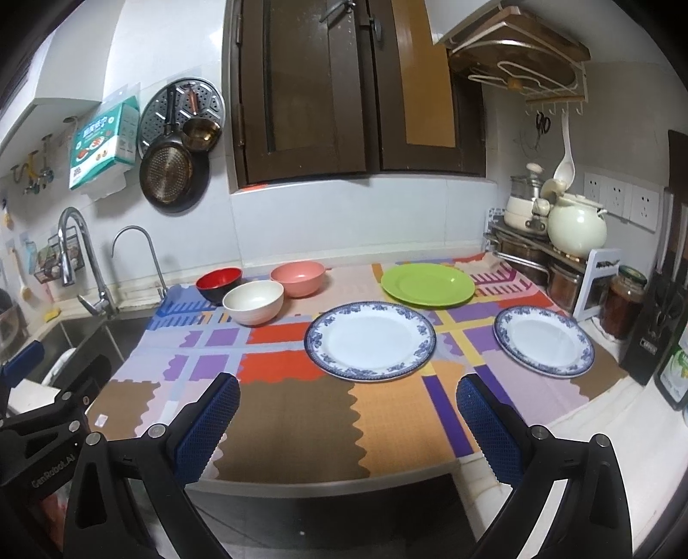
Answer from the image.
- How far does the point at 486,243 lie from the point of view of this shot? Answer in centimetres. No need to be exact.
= 72
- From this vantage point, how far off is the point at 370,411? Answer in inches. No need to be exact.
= 12
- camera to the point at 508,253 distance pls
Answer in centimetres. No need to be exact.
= 61
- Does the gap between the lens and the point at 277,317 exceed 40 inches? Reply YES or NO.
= NO.
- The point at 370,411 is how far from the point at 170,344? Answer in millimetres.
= 422
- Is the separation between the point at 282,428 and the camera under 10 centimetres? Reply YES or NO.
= NO.
